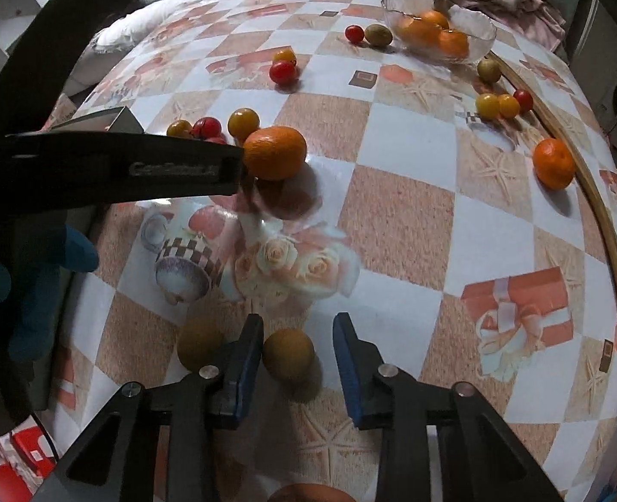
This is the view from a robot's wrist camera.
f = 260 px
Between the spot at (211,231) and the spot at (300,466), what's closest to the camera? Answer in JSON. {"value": "spot at (300,466)"}
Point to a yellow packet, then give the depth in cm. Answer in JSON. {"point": null, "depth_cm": null}
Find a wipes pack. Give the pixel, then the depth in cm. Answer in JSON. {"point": null, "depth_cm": null}
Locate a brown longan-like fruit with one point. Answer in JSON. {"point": [288, 354]}
